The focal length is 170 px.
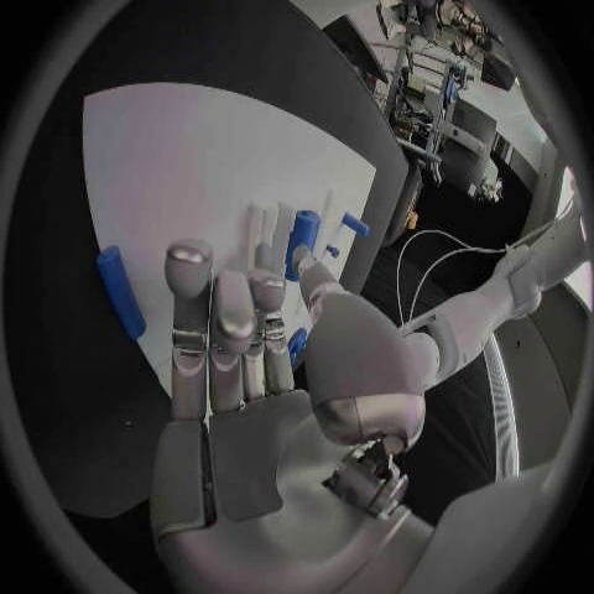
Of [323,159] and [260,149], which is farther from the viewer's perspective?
[323,159]

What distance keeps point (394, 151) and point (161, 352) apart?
1.742 feet

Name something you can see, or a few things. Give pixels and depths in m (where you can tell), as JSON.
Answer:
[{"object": "board", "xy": [186, 149], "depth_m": 0.072}, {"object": "blue cylinder", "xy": [303, 239]}]

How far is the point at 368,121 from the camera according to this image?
0.184m

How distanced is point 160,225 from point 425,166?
1756 mm

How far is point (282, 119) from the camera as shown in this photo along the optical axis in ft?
0.344

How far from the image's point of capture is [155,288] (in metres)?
0.097

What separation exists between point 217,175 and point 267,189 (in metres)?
0.048

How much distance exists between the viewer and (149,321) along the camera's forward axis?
0.336 ft

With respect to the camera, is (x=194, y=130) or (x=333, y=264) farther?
(x=333, y=264)

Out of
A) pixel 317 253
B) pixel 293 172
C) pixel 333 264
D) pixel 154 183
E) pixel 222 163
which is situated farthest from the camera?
pixel 333 264

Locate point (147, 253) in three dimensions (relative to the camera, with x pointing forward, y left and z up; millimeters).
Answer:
(83, 94, 23)

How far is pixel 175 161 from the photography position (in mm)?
71

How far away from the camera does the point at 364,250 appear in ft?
1.573

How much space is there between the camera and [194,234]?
0.105 metres

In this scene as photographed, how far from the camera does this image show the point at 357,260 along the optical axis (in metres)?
0.462

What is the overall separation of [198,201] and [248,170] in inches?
1.64

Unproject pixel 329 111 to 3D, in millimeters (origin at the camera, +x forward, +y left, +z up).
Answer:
(133, -40, 157)
